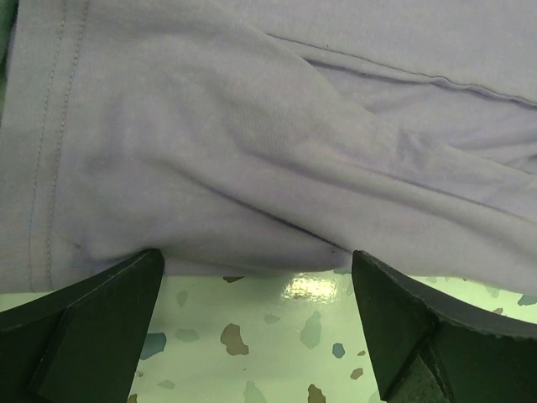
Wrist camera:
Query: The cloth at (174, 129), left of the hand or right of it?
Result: left
